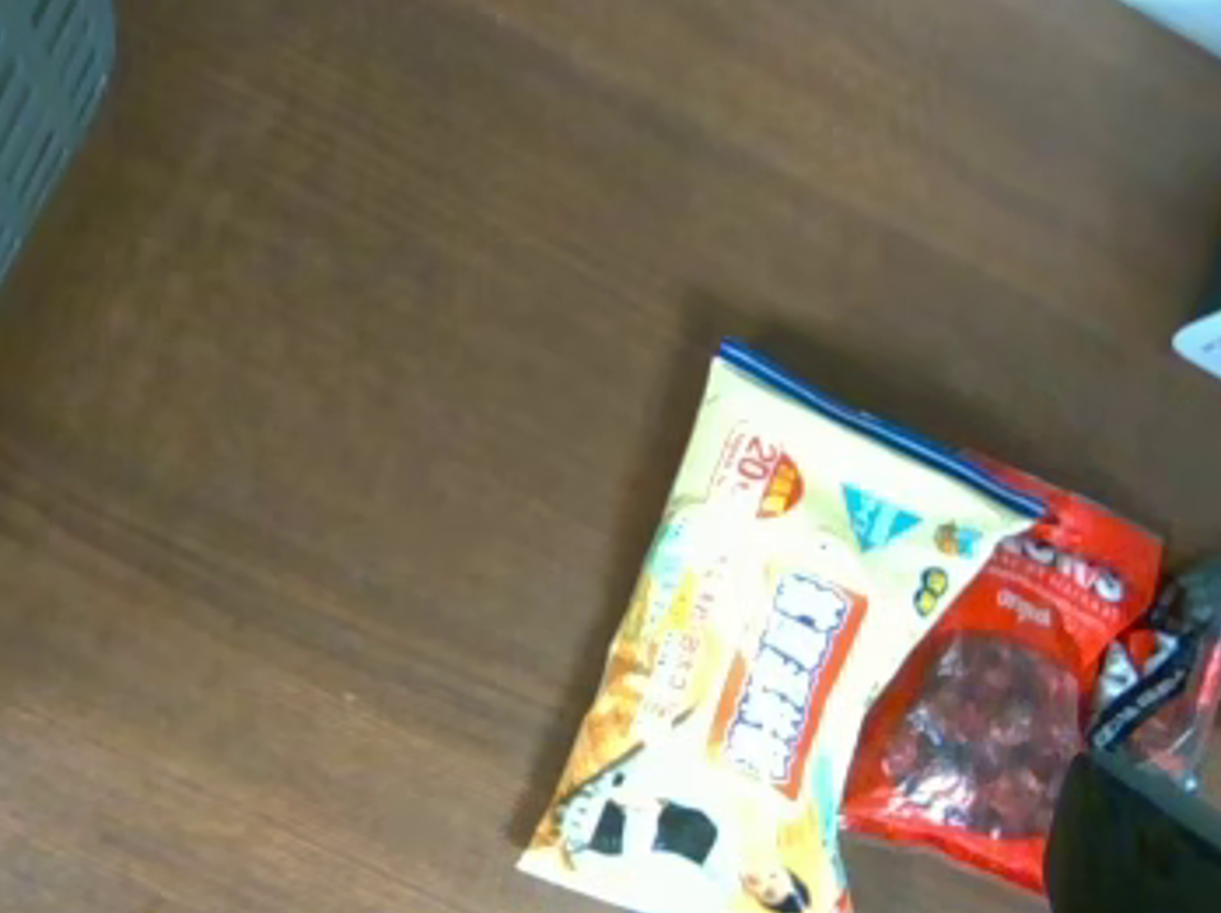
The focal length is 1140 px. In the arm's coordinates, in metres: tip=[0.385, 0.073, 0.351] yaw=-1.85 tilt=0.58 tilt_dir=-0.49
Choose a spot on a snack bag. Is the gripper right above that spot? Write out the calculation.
Snack bag: pixel (834, 522)
Going straight down, the gripper lands at: (369, 607)
Error right in the image ≈ 0.174 m
Error up in the image ≈ 0.036 m
Image right, in the arm's axes = (cos(yaw), sin(yaw)) = (cos(-1.85), sin(-1.85)) = (-0.276, -0.961)
Image up, in the arm's axes = (-sin(yaw), cos(yaw)) = (0.961, -0.276)
Move = error right × image right + error up × image up = 0.174 × (-0.276, -0.961) + 0.036 × (0.961, -0.276) = (-0.013, -0.177) m
Target = tip + move = (0.385, 0.073) + (-0.013, -0.177) = (0.372, -0.104) m
Length of the move = √((-0.013)² + (-0.177)²) = 0.177 m
Lined up (within 0.02 m)? 0.177 ≥ 0.02, so no
